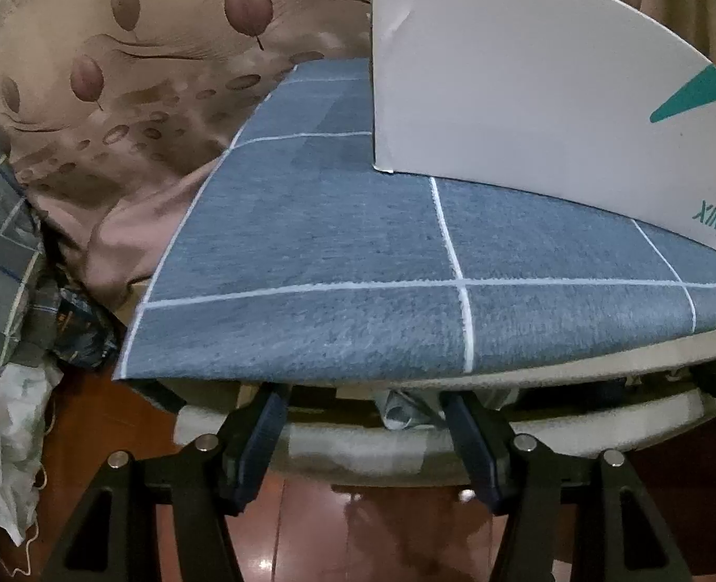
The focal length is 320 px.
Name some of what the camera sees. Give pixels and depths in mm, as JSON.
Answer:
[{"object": "drawer", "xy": [371, 449], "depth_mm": 112}]

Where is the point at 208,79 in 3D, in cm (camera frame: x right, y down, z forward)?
(-20.2, -28.2, 32.8)

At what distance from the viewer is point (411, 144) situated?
14.7cm

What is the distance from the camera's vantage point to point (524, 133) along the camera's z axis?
12.6 centimetres

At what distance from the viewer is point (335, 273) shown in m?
0.11

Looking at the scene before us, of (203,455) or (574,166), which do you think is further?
(574,166)

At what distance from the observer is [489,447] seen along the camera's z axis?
2.92 inches

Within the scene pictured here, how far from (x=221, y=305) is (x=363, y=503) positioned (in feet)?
1.57

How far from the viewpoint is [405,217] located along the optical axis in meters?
0.14

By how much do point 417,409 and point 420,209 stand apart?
8.6 centimetres

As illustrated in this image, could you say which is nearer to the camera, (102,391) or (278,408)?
(278,408)

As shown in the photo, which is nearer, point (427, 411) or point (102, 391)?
point (427, 411)

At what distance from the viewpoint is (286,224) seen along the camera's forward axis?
13.7cm

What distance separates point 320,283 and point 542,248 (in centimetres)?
9.3

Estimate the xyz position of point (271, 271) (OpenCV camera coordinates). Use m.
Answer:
(-0.032, -0.007, 0.116)

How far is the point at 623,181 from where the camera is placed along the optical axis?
123mm

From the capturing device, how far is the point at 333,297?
0.10 metres

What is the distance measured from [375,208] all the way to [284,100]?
0.17m
